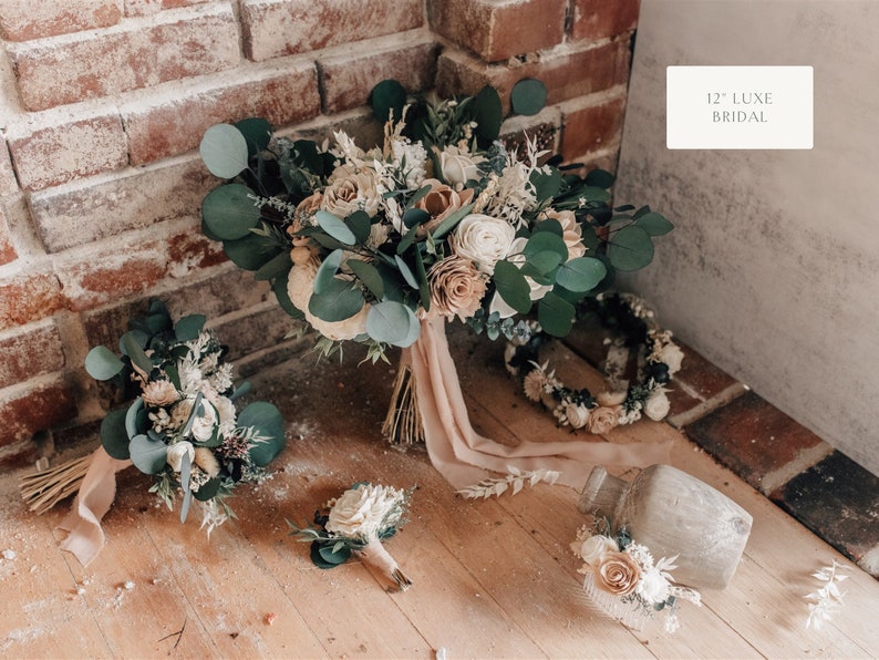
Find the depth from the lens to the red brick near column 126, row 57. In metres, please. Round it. Looks like 1.08 m.
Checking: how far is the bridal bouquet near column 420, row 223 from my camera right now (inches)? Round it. About 42 in from the camera.
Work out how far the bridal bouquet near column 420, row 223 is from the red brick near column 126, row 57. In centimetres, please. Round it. The distance is about 27 cm.
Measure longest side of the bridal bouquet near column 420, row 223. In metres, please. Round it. Best guess, 0.39 m.
